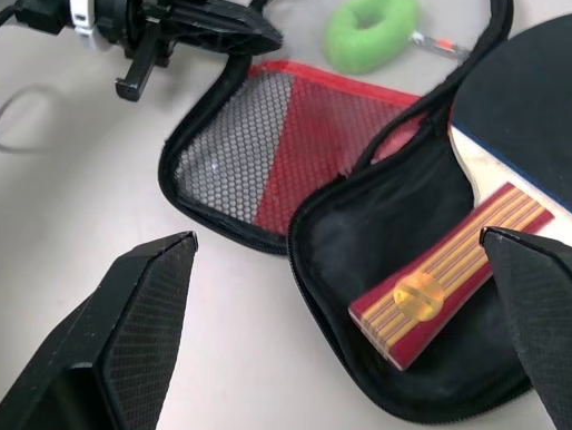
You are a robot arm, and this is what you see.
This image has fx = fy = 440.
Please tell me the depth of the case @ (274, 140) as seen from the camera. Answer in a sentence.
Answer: It's roughly 0.274 meters from the lens.
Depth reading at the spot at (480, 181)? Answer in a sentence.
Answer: I'd estimate 0.218 meters.
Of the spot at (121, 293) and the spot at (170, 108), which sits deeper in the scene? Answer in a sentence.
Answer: The more distant is the spot at (170, 108).
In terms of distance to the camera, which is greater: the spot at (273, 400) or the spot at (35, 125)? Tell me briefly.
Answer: Probably the spot at (35, 125).
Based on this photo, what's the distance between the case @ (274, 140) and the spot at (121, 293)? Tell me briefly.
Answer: Just about 0.212 meters.
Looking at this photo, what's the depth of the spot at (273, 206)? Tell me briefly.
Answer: About 0.250 meters from the camera.
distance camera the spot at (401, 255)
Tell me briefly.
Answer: Looks like 0.212 meters.
